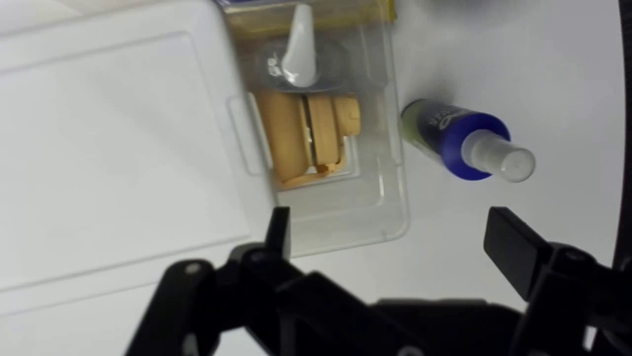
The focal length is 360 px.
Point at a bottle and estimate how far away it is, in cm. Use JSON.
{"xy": [461, 136], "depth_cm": 25.9}
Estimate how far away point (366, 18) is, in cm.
29.7
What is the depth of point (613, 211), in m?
0.43
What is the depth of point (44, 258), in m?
0.29
